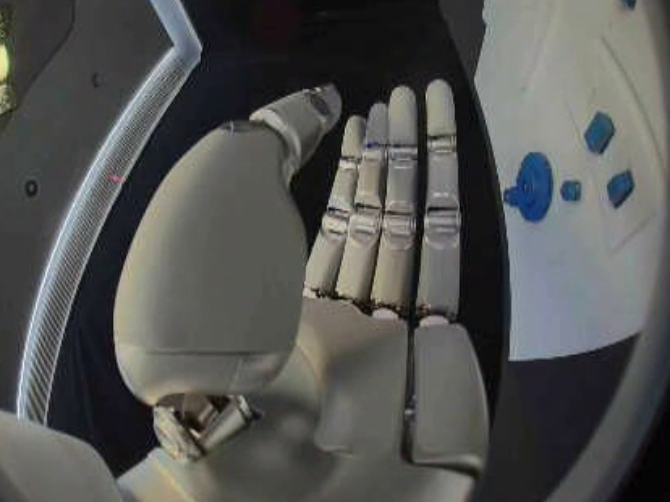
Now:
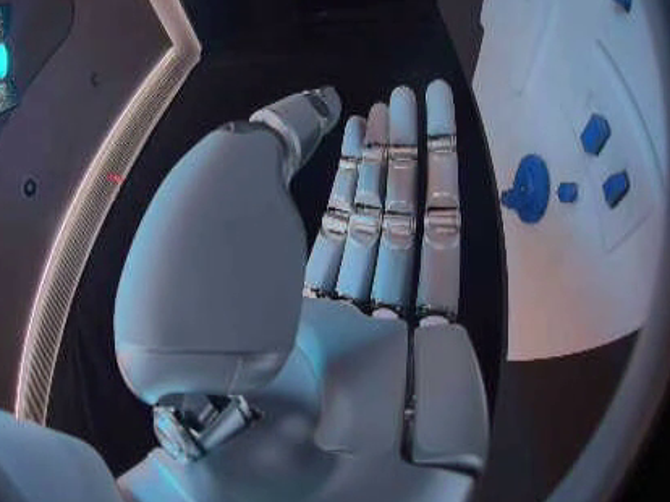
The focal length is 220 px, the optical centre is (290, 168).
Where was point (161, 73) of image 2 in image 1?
[161, 74]
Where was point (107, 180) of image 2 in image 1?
[107, 182]
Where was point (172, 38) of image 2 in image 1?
[173, 38]
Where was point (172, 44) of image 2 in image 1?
[173, 44]
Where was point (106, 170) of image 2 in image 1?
[106, 172]
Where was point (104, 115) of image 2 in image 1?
[105, 116]
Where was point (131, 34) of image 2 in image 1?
[132, 35]
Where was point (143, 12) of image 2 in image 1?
[143, 12]
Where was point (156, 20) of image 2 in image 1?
[156, 20]
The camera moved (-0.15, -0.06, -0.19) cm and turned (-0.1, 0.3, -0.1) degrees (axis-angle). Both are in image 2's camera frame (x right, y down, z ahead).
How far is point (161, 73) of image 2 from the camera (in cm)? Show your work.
Match in image 1: (161, 74)
Lens distortion: too large to triangulate
Depth ≈ 144.6 cm
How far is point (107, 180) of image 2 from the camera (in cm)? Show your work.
Match in image 1: (107, 182)
Lens distortion: too large to triangulate
Depth ≈ 115.8 cm
